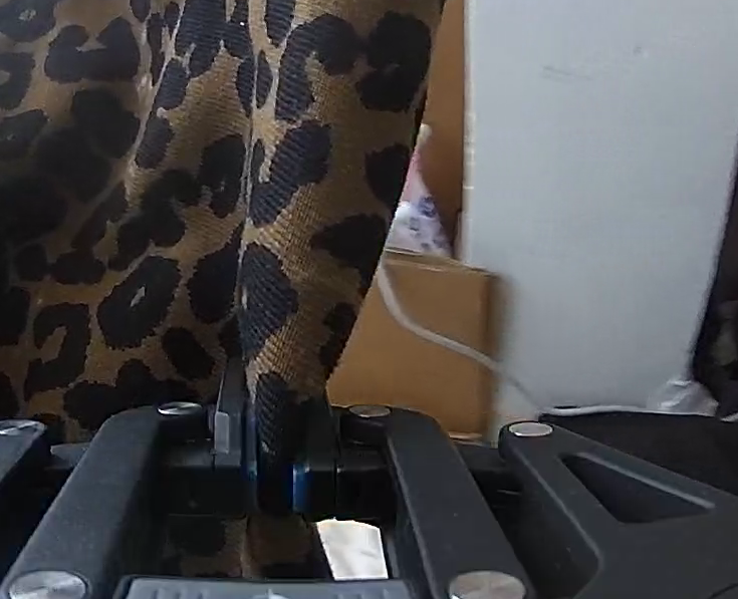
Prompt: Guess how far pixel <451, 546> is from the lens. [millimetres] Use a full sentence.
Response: From the viewpoint of this photo, pixel <451, 546> is 68 millimetres away.

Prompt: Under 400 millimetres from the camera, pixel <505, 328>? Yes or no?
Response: no

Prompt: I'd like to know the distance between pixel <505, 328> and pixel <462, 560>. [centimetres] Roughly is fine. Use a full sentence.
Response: The straight-line distance between pixel <505, 328> and pixel <462, 560> is 66 centimetres.

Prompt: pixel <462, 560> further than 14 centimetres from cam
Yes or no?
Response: no

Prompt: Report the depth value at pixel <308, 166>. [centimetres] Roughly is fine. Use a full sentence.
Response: From where the picture was taken, pixel <308, 166> is about 10 centimetres away.

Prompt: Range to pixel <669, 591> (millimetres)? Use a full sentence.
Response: The range from the camera to pixel <669, 591> is 61 millimetres.

